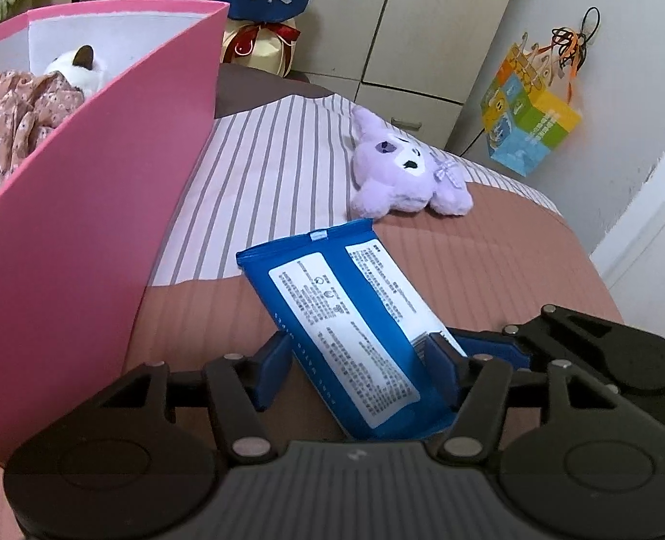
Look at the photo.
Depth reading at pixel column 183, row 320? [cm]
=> 16.2 cm
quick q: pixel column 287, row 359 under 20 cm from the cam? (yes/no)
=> Yes
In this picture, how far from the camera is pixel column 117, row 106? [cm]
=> 9.4 cm
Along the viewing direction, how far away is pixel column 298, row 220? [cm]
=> 22.7 cm
